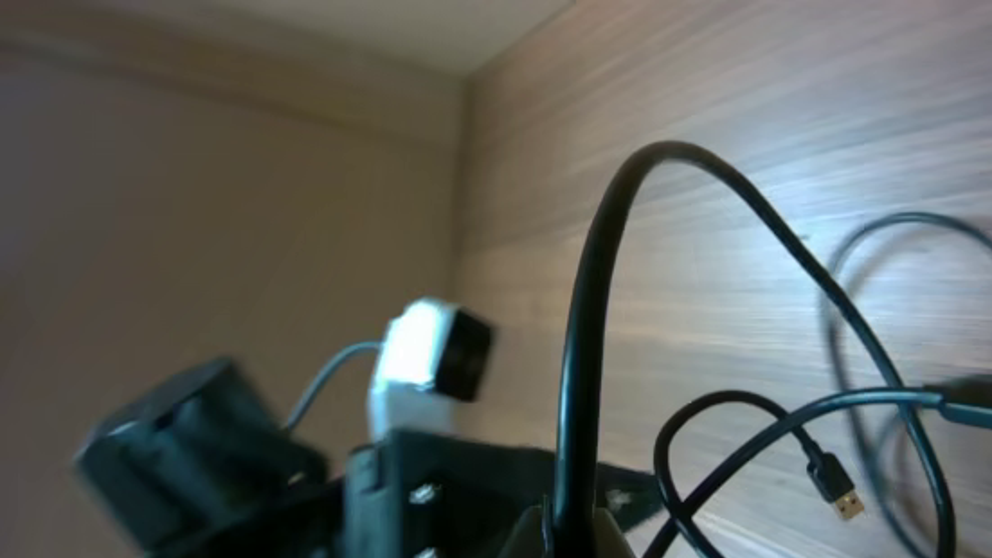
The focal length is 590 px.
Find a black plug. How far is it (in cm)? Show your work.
Position in the image: (830, 468)
Opposite edges: (816, 457), (855, 516)
Size in pixels = √((855 − 816)² + (516 − 457)²) = 71 px
Physical size ≈ 4.4 cm
Depth = focal length × physical size / size in pixels = 590 × 4.4 / 71 = 36.6 cm
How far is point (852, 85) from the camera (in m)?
0.40
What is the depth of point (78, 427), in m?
0.70
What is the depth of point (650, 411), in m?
0.55
